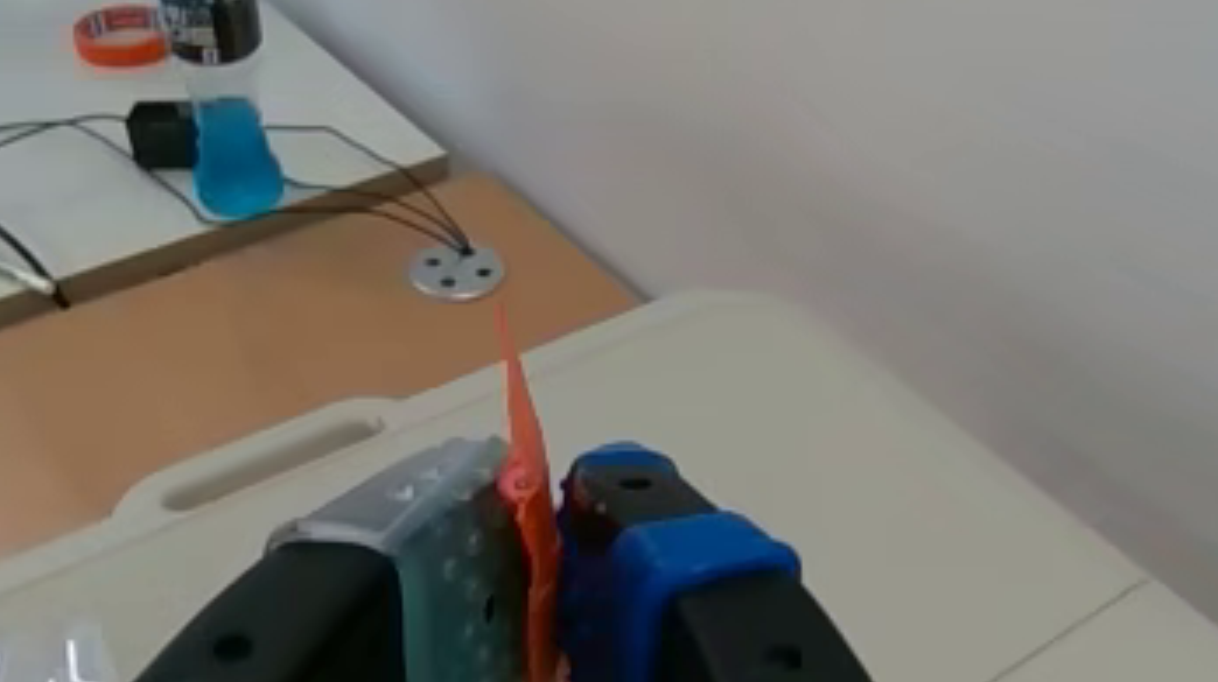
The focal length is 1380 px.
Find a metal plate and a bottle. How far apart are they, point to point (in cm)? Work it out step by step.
Metal plate: at (446, 278), depth ~ 106.9 cm
Bottle: at (215, 26), depth ~ 99.0 cm
Gap in the image plane ~ 23.3 cm
Depth gap = 106.9 - 99.0 = 7.9 cm
Distance = sqrt(gap in the image plane**2 + depth gap**2) = sqrt(23.3**2 + 7.9**2) = 24.6 cm
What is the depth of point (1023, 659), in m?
0.548
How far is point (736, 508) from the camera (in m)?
0.600
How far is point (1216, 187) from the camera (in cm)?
64.1
